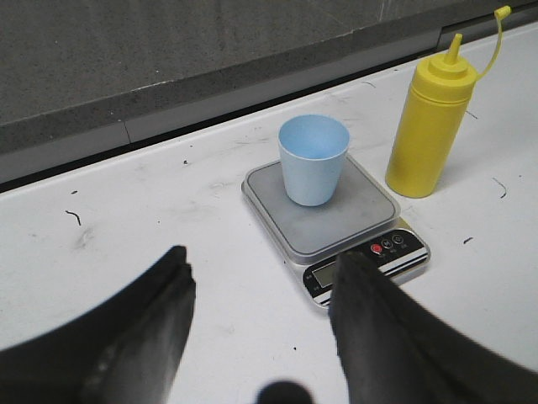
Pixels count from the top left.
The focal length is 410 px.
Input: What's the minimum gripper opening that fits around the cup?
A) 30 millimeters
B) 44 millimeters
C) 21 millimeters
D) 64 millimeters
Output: D) 64 millimeters
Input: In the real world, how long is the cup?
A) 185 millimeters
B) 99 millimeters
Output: B) 99 millimeters
